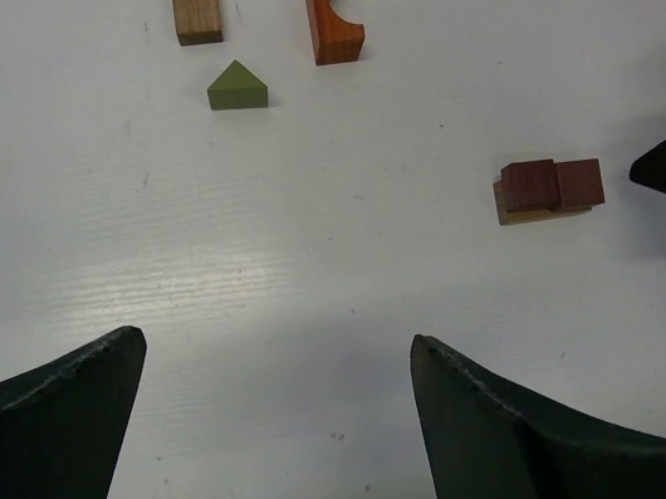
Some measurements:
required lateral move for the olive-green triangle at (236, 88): left
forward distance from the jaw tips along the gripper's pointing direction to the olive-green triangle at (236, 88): 20.9 cm
